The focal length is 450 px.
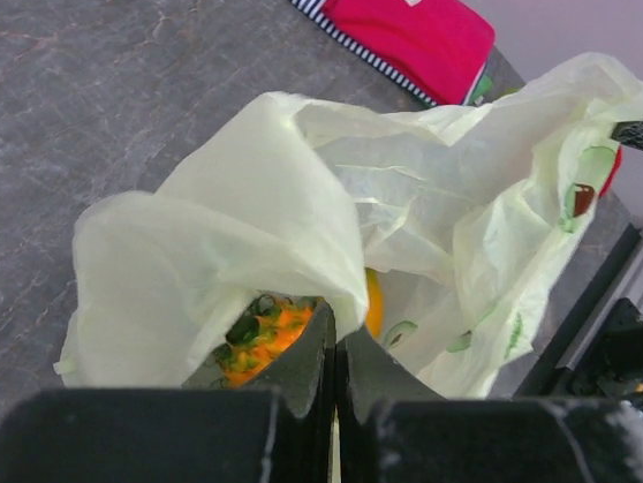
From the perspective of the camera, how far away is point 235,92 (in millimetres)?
523

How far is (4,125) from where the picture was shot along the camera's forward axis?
418 millimetres

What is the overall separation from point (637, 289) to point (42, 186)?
2.581ft

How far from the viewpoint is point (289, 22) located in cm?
59.5

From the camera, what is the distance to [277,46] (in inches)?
22.47

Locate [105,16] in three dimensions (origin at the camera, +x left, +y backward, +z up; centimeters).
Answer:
(23.1, -49.7, 24.1)

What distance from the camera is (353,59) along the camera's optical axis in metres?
0.614

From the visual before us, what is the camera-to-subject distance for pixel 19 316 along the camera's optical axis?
0.368 m

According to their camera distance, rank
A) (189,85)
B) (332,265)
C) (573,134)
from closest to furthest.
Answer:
(332,265), (573,134), (189,85)

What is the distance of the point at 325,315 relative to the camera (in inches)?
5.11

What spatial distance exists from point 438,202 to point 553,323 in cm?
39.2

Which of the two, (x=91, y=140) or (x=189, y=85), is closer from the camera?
(x=91, y=140)

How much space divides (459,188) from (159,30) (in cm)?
40.7

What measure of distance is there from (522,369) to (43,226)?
53.0 cm

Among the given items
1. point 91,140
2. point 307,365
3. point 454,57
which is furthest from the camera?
point 454,57

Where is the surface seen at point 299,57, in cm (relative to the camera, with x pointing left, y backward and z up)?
(2.8, -57.9, 23.3)

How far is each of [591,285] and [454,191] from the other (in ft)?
1.557

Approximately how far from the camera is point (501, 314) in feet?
0.894

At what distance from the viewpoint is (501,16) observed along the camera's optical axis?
0.761 metres

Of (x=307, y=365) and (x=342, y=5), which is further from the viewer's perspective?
(x=342, y=5)

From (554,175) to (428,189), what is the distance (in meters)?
0.078

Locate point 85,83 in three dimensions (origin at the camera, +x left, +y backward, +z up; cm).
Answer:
(23.4, -46.1, 15.7)

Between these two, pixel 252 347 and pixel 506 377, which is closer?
pixel 252 347
